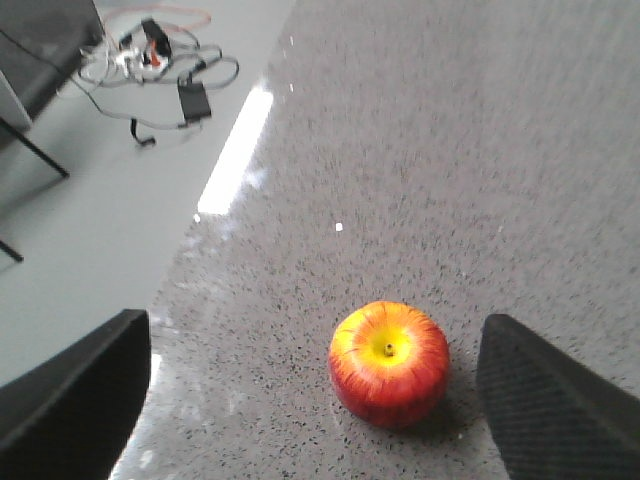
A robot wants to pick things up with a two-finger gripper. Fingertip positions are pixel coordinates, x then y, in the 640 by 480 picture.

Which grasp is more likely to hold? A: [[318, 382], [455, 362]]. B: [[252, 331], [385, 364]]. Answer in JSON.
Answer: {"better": "A", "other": "finger_hits_object"}

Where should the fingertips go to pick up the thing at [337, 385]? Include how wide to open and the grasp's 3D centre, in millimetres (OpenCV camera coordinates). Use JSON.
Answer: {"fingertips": [[317, 351], [460, 388]], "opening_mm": 90, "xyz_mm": [43, 91, 310]}

